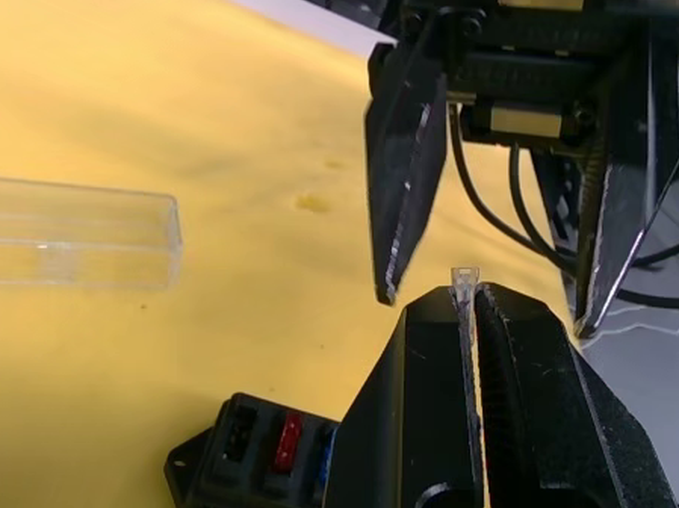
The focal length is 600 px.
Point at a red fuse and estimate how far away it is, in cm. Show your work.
Pixel: (286, 448)
Endpoints: (280, 472), (296, 413)
Size in the image = √((296 − 280)² + (472 − 413)²) = 61 px
Physical size ≈ 1.9 cm
Depth = focal length × physical size ÷ size in the image = 600 × 1.9 ÷ 61 = 18.7 cm
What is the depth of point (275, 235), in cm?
30.0
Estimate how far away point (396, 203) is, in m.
0.123
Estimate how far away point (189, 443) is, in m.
0.192
